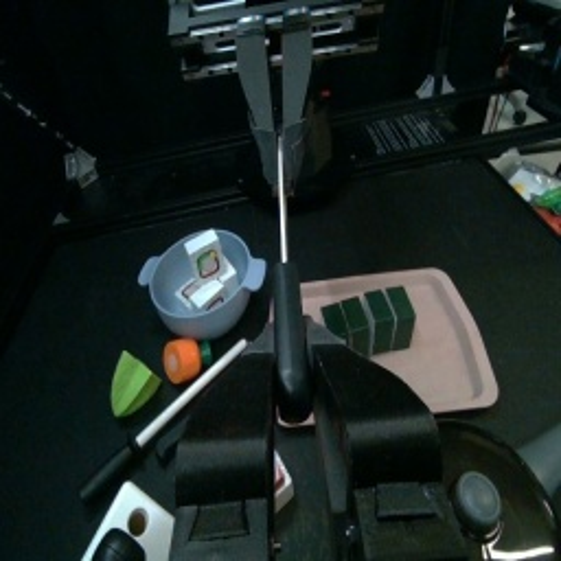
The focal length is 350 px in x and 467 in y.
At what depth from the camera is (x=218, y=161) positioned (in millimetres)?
814

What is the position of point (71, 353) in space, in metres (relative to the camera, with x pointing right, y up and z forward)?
(-0.280, -0.072, 0.455)

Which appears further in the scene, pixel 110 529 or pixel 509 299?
pixel 509 299

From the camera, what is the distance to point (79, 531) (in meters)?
0.32

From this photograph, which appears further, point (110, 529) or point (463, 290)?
point (463, 290)

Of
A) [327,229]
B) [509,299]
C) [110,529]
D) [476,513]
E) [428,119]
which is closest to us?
[110,529]

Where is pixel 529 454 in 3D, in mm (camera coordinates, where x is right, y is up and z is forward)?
(195, -101, 266)

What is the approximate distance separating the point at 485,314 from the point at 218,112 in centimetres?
67.5

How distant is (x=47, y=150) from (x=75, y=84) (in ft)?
0.46

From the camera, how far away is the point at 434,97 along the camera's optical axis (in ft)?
2.59

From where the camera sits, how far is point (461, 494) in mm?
234

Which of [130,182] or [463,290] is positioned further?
[130,182]

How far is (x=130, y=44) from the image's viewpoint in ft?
2.41

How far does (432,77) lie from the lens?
0.82 meters

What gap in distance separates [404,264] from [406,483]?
44.9cm

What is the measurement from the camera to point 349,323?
37.1 centimetres

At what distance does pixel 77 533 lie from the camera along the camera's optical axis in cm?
31.8

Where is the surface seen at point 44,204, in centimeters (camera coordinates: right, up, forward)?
(-46.3, 11.5, 66.8)

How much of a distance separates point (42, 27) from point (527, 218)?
932mm

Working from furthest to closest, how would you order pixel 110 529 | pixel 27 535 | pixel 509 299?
pixel 509 299
pixel 27 535
pixel 110 529

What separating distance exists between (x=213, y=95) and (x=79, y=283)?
0.46m

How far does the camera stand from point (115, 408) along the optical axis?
0.37m

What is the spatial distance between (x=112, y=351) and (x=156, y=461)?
0.516ft
